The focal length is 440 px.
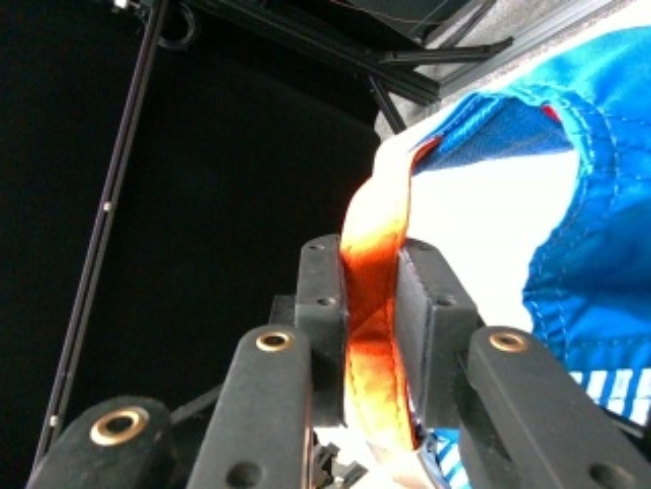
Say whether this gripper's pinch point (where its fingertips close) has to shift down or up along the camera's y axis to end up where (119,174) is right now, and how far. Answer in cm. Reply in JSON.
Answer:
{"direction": "up", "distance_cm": 18.9}

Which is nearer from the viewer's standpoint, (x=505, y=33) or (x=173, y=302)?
(x=173, y=302)

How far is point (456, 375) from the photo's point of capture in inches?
3.29

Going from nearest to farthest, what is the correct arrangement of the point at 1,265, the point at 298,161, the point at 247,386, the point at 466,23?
the point at 247,386
the point at 1,265
the point at 298,161
the point at 466,23

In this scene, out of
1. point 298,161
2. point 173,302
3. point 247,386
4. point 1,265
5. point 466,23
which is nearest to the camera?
point 247,386

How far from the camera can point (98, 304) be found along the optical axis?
3.644 ft

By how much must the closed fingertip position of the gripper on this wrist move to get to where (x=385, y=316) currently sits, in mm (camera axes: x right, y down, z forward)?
(7, 14, 11)

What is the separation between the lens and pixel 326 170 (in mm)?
1480

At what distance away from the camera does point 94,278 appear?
109.5 centimetres

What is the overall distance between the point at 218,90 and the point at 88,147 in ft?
1.325

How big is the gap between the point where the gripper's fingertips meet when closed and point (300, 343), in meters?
0.041

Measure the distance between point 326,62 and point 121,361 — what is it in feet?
3.609

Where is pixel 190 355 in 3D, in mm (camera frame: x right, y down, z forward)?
(-370, 304, 1212)

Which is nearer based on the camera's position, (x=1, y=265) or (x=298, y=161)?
(x=1, y=265)

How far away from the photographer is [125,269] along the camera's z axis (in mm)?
1150

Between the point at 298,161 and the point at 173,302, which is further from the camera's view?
the point at 298,161

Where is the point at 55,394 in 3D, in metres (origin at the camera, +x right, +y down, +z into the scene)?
(-0.627, 0.348, 1.027)

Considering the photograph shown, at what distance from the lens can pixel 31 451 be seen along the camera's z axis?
1017 mm

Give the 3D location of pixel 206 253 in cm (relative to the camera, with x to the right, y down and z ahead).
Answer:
(-33.8, 2.6, 126.0)

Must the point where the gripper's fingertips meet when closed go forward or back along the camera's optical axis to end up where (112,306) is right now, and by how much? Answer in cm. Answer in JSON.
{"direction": "forward", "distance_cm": 101.4}

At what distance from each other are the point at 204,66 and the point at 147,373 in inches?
34.77

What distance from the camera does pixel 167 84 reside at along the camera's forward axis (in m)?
1.246

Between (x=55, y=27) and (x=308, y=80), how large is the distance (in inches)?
28.44

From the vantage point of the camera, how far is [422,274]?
9.3 cm

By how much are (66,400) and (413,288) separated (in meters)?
1.190

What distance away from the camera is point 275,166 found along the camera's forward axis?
1389mm

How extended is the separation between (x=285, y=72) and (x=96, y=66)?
55.7cm
